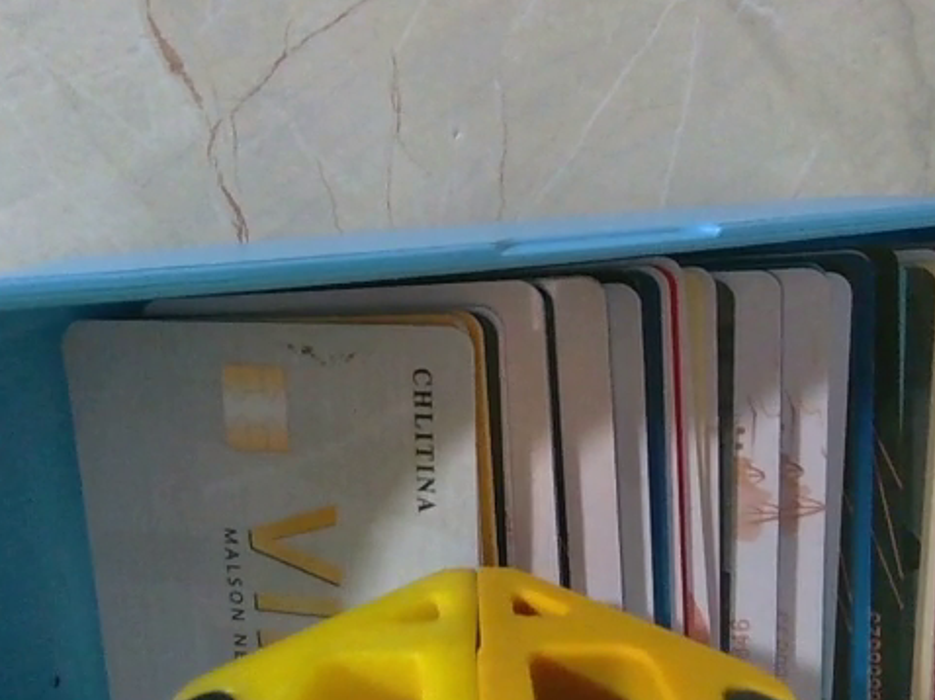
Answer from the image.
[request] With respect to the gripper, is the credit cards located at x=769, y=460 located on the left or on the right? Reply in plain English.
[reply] Relative to my fingers, the credit cards located at x=769, y=460 is on my right.
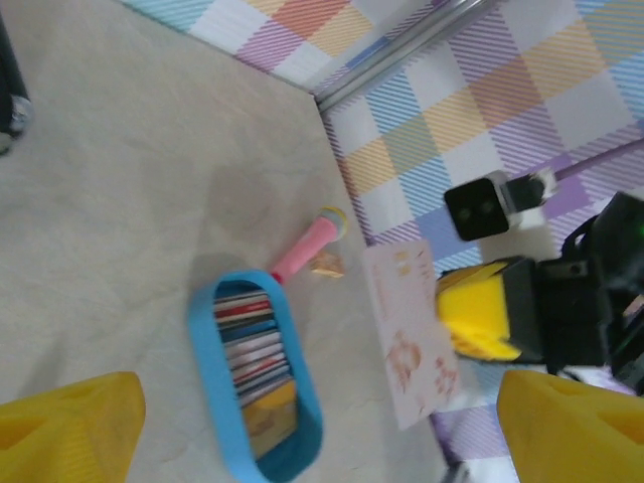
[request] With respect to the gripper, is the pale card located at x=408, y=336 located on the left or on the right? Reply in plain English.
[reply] Relative to my fingers, the pale card located at x=408, y=336 is on my right.
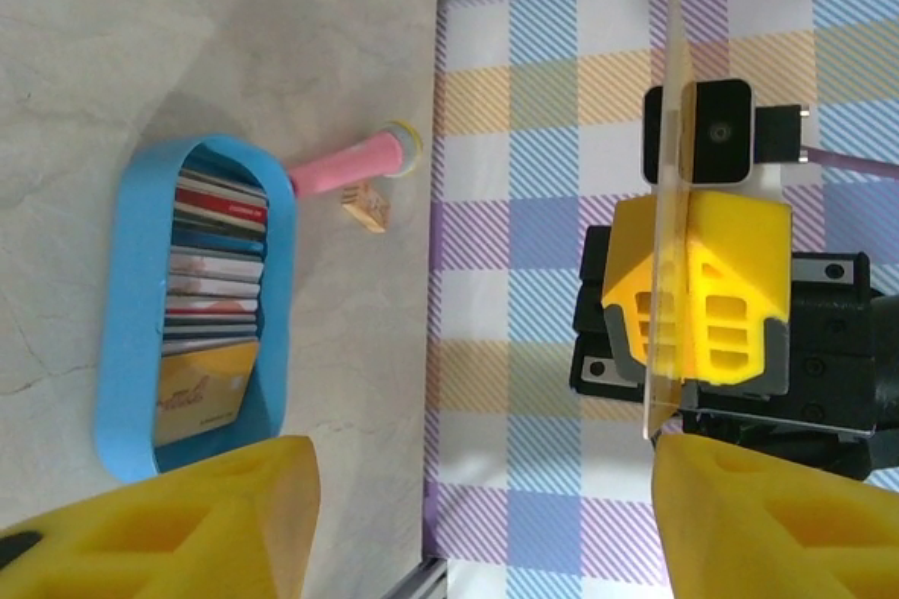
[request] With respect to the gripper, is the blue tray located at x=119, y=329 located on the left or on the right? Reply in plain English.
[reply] Relative to my fingers, the blue tray located at x=119, y=329 is on my left.
